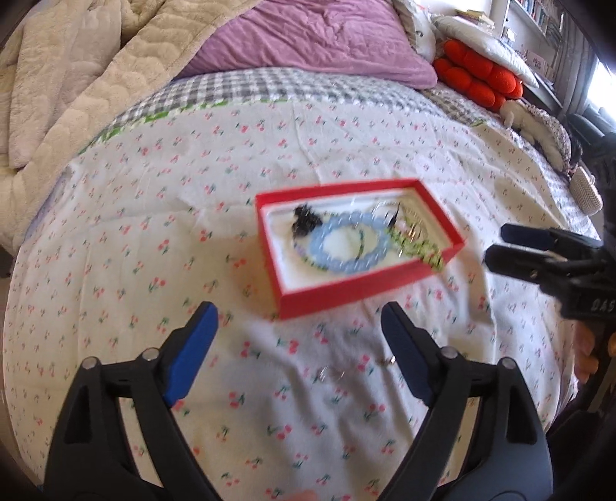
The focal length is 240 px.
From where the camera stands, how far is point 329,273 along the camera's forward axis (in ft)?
0.572

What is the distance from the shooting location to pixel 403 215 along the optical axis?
0.732ft

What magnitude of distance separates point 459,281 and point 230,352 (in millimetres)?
239

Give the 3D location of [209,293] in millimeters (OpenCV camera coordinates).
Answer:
(-73, 42, 183)

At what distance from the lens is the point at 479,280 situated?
20.8 centimetres

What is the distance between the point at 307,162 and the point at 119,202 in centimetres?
24.4

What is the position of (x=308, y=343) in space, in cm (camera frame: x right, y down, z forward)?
(0.9, 8.0, 17.8)

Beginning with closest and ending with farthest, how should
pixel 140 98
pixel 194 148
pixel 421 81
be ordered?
pixel 194 148
pixel 140 98
pixel 421 81

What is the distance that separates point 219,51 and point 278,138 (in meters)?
0.336

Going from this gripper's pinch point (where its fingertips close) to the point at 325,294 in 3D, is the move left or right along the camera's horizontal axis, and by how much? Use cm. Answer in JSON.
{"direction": "right", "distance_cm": 1.9}

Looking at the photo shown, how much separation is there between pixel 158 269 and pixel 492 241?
0.410 m

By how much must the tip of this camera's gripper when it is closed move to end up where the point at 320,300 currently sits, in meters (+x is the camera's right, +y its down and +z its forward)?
(0.016, 0.006, 0.038)

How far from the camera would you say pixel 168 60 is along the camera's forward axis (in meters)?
0.343

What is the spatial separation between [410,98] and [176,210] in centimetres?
54.2

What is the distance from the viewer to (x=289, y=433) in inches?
5.26

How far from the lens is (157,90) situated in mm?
348

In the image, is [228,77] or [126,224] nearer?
[126,224]

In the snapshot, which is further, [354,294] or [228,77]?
[228,77]

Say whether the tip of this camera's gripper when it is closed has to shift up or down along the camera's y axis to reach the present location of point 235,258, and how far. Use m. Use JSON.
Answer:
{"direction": "up", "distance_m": 0.022}

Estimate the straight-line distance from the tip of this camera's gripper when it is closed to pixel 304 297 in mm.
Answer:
26

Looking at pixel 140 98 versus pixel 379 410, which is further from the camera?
pixel 140 98

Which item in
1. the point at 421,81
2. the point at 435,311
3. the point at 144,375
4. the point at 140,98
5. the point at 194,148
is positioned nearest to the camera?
the point at 144,375

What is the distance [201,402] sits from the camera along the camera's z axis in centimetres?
13.9

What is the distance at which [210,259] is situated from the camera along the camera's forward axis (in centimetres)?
20.1

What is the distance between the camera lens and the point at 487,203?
1.008 ft

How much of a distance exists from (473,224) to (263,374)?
0.310 meters

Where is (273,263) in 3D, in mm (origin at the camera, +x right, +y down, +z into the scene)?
(-17, 14, 163)
